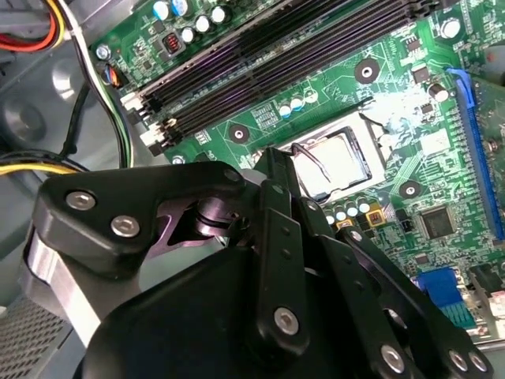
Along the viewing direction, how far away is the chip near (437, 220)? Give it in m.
Approximately 0.19 m.
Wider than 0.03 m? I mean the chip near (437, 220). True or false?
False.
